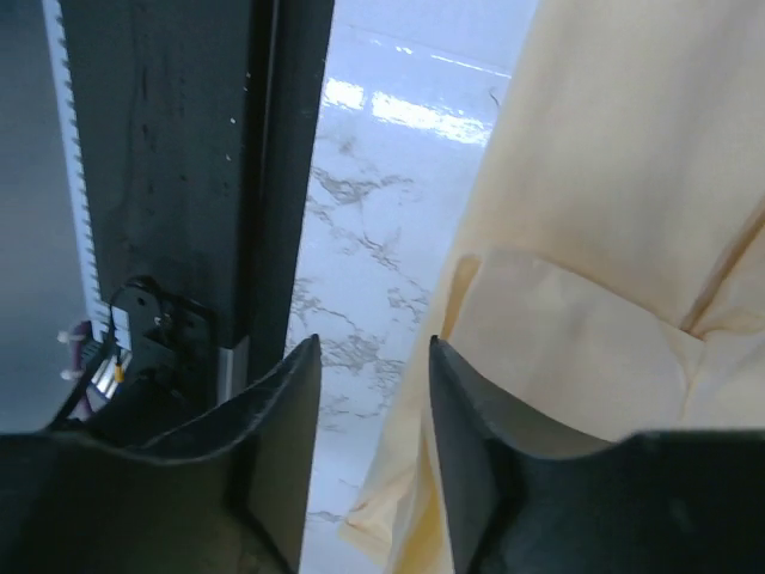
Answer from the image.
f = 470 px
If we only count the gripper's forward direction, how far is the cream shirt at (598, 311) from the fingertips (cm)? Approximately 4.0 cm.
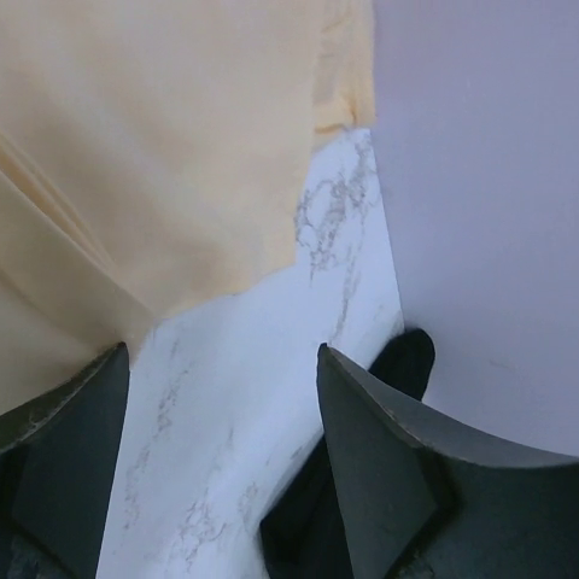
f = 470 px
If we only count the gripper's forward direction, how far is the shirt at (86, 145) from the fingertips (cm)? Approximately 7.3 cm.
